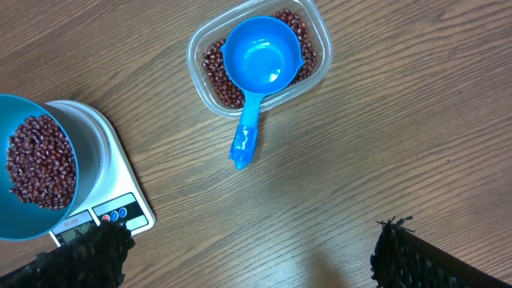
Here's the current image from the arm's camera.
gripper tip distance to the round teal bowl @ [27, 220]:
37.1 cm.
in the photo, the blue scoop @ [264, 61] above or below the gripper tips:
Above.
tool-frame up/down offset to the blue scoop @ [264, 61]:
Up by 2.9 cm.
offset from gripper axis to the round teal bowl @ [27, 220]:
Left by 28.7 cm and down by 15.2 cm.
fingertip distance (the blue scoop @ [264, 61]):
27.0 cm.
